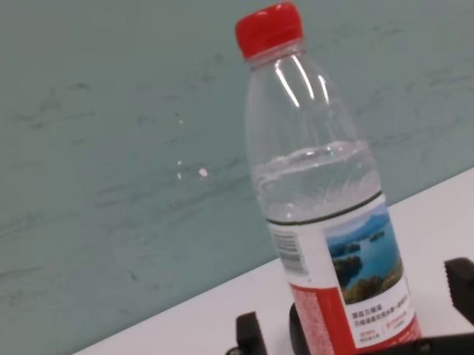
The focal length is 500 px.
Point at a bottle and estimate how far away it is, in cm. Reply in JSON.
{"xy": [316, 180], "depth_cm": 23.7}
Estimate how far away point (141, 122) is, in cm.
50.7
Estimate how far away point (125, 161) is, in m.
0.50
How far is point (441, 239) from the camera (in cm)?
50.2
